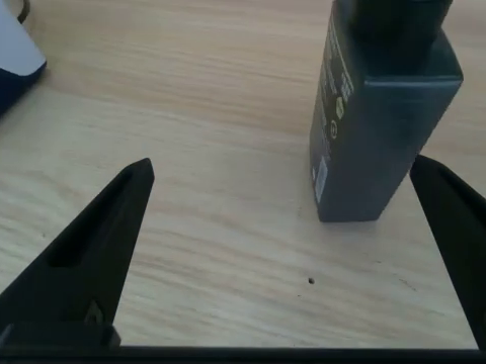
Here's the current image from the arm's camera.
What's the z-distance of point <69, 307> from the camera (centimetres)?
Estimated at 6.8 cm.
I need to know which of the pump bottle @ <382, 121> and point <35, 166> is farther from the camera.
Point <35, 166> is more distant.
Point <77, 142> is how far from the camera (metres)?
That's 0.232 m.
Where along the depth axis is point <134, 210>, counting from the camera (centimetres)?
Estimated at 10.5 cm.
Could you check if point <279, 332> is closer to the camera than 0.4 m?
Yes
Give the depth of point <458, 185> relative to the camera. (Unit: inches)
That's 3.9 in.
